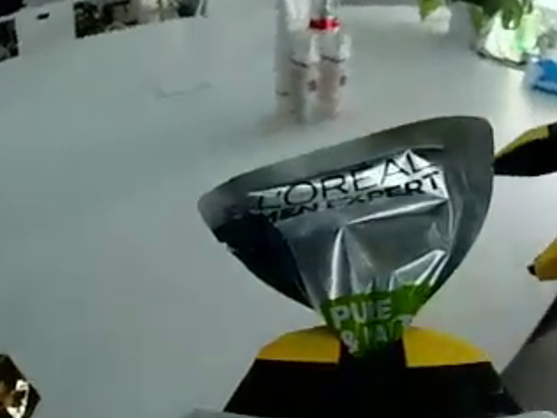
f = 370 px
camera proximity point x=168, y=69 vs point x=157, y=134: Point x=157, y=134
camera proximity point x=379, y=214 vs point x=152, y=300: Point x=379, y=214
camera proximity point x=475, y=171 vs point x=92, y=163: Point x=475, y=171
